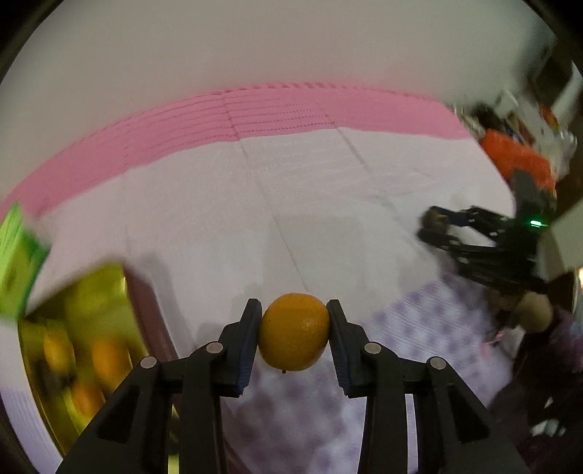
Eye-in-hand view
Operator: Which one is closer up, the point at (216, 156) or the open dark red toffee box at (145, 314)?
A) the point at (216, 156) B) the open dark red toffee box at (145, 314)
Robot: B
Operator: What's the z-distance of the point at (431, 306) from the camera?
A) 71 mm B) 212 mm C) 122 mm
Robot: B
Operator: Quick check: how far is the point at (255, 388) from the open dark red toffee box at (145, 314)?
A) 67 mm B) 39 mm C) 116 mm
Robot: C
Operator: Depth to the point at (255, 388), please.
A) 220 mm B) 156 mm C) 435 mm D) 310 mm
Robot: B
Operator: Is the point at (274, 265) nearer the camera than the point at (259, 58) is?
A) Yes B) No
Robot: A
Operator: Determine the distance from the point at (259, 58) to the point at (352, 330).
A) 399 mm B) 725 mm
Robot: A
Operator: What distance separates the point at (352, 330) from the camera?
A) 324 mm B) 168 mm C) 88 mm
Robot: C
